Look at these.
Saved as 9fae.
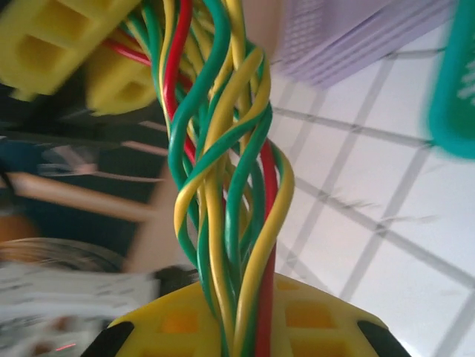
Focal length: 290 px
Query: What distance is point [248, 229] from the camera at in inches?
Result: 3
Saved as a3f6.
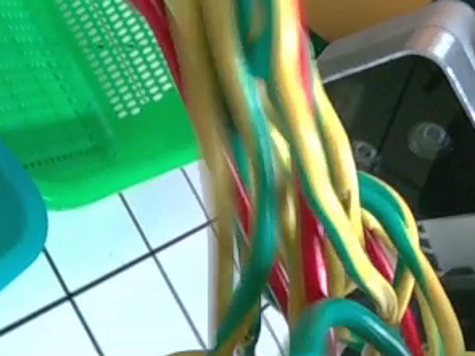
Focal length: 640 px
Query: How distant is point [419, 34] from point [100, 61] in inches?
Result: 19
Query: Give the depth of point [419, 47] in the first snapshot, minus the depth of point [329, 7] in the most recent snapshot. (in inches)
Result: -14
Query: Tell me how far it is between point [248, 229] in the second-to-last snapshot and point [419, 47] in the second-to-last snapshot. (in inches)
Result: 15
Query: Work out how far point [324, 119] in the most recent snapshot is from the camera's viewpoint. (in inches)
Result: 3
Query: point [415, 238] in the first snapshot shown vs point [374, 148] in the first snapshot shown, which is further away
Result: point [374, 148] in the first snapshot shown
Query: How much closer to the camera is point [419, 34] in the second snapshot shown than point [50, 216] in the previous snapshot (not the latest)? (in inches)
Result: 21
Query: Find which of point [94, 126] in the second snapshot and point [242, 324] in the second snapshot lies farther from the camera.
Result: point [94, 126] in the second snapshot
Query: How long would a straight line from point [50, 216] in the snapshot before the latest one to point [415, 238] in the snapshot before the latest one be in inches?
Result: 27
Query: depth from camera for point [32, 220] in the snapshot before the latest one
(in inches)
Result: 25
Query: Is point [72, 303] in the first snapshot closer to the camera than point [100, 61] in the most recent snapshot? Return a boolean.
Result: true
